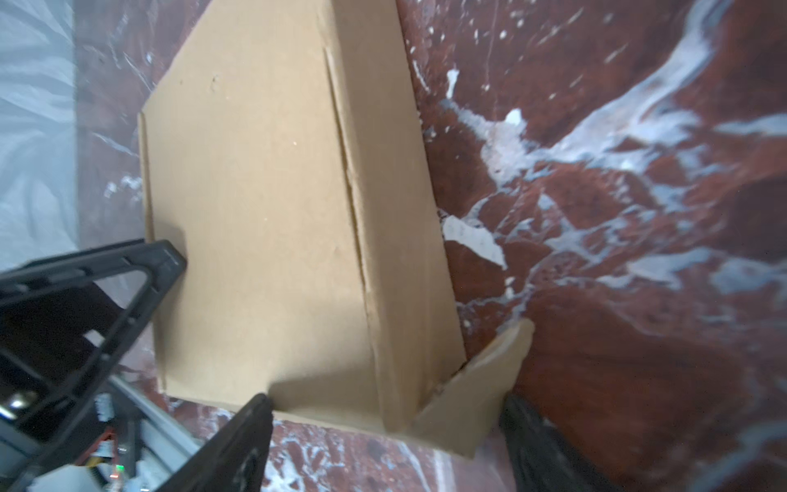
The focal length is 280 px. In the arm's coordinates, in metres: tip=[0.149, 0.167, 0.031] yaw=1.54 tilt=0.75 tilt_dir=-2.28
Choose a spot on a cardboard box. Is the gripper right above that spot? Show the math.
Cardboard box: at (310, 310)
Spot straight below the gripper: (385, 405)
Offset right in the picture: about -0.013 m
Offset up in the picture: about 0.033 m
Picture right, in the arm's axes = (cos(yaw), sin(yaw)) = (cos(1.54), sin(1.54)) = (0.031, 1.000)
Picture up, in the arm's axes = (-sin(yaw), cos(yaw)) = (-1.000, 0.031)
Move = offset right * picture right + offset up * picture up = -0.013 * (0.031, 1.000) + 0.033 * (-1.000, 0.031) = (-0.033, -0.012) m
New position = tip + move = (0.149, 0.167) + (-0.033, -0.012) = (0.116, 0.155) m
Distance to move = sqrt((-0.033)^2 + (-0.012)^2) = 0.035 m
Lined up (within 0.02 m)? 0.035 >= 0.02, so no
